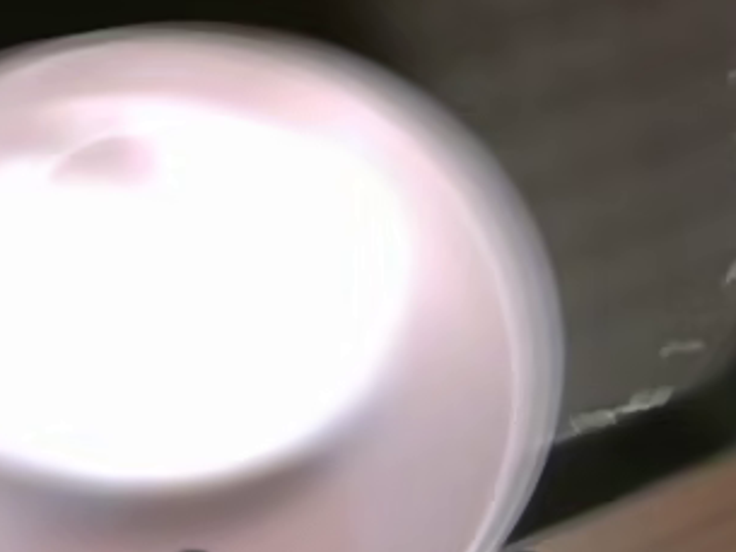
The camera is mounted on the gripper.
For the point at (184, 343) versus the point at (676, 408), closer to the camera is the point at (184, 343).
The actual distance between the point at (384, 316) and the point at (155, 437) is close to 5.4 cm.
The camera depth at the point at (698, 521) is 22.3 cm.
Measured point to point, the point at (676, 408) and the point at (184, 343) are 12.8 cm apart.
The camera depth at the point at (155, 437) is 15.9 cm.
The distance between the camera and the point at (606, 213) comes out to 18.1 cm.
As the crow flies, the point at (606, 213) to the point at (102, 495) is 12.7 cm.
